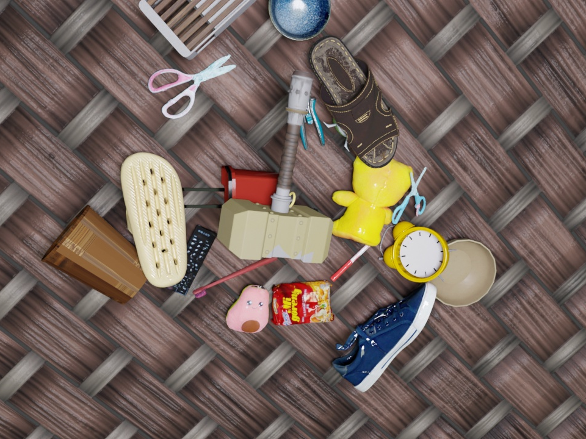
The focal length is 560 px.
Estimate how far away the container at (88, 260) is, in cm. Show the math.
Opposite edges: (62, 231), (137, 292)
Physical size parallel to the image plane: about 18.6 cm
Apparent size = sqrt((137 - 62)^2 + (292 - 231)^2) = 97 px
Distance = focal length * physical size / apparent size = 560 * 18.6 / 97 = 107.4 cm
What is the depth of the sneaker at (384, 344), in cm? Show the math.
Opposite edges: (430, 283), (343, 378)
Physical size parallel to the image plane: about 27.5 cm
Apparent size = sqrt((430 - 343)^2 + (378 - 283)^2) = 129 px
Distance = focal length * physical size / apparent size = 560 * 27.5 / 129 = 119.4 cm
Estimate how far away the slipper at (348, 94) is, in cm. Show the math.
Opposite edges: (322, 38), (386, 164)
Physical size parallel to the image plane: about 26.4 cm
Apparent size = sqrt((386 - 322)^2 + (164 - 38)^2) = 141 px
Distance = focal length * physical size / apparent size = 560 * 26.4 / 141 = 104.9 cm
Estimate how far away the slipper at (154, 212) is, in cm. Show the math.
Opposite edges: (146, 152), (167, 287)
Physical size parallel to the image plane: about 26.6 cm
Apparent size = sqrt((167 - 146)^2 + (287 - 152)^2) = 137 px
Distance = focal length * physical size / apparent size = 560 * 26.6 / 137 = 108.7 cm
